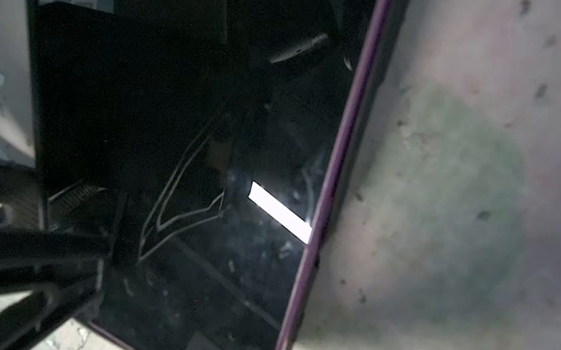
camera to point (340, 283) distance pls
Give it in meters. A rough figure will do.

0.10m

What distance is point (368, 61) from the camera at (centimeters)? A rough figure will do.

8cm

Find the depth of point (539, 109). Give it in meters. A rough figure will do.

0.07m

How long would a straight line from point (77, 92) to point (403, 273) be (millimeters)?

85mm

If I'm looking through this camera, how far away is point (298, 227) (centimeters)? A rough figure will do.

9cm

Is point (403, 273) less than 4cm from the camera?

no

